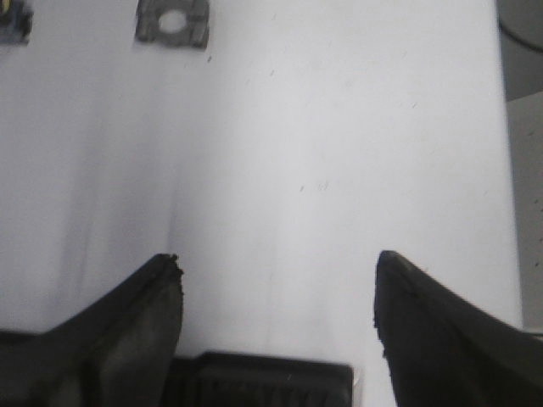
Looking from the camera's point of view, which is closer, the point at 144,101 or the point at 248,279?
the point at 248,279

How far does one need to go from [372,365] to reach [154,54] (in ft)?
0.869

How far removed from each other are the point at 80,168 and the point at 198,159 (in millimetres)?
84

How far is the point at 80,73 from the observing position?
314 mm

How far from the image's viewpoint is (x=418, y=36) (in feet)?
1.014

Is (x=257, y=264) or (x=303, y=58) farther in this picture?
(x=303, y=58)

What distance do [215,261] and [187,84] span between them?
132mm

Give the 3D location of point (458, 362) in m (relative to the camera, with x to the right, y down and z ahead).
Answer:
(0.033, 0.031, 0.074)

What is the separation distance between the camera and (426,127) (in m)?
0.293

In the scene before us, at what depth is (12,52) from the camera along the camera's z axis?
0.320m

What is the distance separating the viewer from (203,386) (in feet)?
0.761

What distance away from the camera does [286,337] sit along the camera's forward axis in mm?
268

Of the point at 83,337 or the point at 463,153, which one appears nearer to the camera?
the point at 83,337

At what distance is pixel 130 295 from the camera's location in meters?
0.090

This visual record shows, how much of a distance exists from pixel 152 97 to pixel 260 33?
0.094 metres

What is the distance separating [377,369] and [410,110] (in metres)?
0.174

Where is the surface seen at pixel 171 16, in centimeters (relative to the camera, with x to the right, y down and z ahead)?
(-7.6, -12.8, 31.8)

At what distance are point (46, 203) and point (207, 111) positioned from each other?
0.129 m

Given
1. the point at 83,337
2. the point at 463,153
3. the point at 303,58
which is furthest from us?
the point at 303,58

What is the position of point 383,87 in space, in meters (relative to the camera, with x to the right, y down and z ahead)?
(0.081, -0.070, 0.301)

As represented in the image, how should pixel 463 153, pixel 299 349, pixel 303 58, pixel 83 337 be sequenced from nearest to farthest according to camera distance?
pixel 83 337
pixel 299 349
pixel 463 153
pixel 303 58

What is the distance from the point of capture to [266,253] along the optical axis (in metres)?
0.279

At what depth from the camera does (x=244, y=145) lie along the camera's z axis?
0.973 feet
